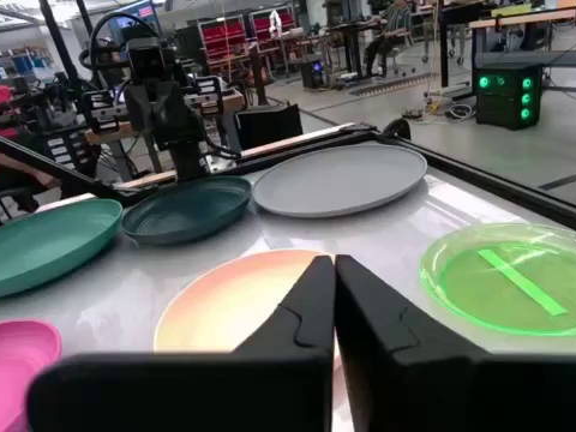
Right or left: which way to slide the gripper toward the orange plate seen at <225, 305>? left
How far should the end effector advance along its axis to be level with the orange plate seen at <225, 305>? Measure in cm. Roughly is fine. 23
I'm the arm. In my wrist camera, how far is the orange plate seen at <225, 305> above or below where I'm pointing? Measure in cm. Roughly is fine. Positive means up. -16
